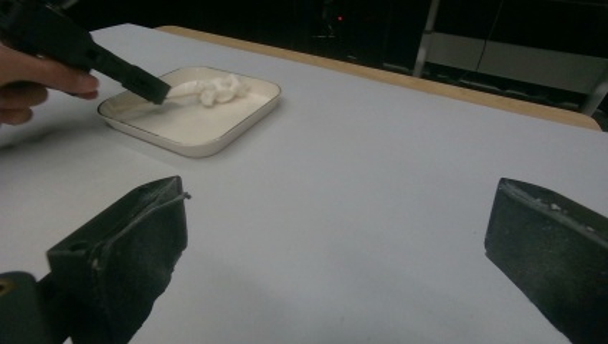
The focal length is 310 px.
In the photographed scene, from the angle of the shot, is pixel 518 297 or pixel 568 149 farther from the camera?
pixel 568 149

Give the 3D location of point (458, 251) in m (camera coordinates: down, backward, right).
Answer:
(0.053, -0.204, 0.102)

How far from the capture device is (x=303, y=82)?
0.415m

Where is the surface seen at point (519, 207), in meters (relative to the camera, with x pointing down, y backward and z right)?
(0.009, -0.077, 0.054)

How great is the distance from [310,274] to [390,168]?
5.04 inches

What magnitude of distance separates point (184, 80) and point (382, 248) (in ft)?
1.072

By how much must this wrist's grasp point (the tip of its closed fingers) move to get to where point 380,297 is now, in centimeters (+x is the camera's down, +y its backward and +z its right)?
(6.6, -6.6, 3.5)

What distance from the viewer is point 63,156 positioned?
27.5cm

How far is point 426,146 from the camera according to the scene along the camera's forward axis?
11.82 inches

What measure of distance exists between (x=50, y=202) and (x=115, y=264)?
0.230 meters

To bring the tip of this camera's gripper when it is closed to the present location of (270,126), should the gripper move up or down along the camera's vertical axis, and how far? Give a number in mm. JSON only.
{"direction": "up", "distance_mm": 53}

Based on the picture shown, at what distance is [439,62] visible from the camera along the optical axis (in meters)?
1.619

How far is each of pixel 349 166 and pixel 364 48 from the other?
5.639ft

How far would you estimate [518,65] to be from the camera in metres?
1.429

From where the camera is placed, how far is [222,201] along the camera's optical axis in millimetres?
236

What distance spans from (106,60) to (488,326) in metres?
0.337

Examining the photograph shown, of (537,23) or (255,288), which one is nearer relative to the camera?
(255,288)

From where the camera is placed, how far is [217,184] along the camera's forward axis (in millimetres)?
252

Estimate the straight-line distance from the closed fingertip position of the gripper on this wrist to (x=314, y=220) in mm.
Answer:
115

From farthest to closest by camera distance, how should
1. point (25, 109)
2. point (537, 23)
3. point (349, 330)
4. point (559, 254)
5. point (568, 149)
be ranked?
1. point (537, 23)
2. point (568, 149)
3. point (25, 109)
4. point (349, 330)
5. point (559, 254)

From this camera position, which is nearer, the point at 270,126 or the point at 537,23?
the point at 270,126

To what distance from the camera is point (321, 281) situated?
185 mm

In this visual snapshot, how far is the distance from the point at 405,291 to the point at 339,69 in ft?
1.316

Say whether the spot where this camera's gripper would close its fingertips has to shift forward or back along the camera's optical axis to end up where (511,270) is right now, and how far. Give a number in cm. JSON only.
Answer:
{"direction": "back", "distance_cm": 3.2}

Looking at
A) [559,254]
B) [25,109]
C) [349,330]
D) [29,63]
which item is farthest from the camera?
[25,109]

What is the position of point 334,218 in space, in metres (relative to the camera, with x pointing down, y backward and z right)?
(0.034, -0.225, 0.023)

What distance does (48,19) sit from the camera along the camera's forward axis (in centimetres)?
23.4
